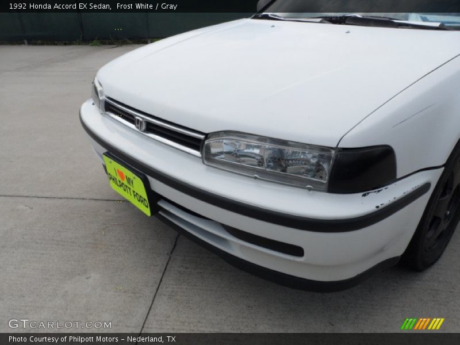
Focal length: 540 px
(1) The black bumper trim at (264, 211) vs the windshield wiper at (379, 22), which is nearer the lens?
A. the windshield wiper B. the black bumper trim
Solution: B
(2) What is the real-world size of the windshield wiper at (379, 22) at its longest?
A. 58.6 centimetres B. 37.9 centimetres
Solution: A
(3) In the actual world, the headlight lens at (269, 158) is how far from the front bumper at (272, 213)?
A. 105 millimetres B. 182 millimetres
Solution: B
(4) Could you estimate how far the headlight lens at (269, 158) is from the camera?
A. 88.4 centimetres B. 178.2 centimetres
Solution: B
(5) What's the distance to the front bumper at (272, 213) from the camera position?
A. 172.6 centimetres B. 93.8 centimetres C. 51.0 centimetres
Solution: A
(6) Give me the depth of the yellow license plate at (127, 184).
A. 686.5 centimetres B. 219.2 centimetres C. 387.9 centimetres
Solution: B
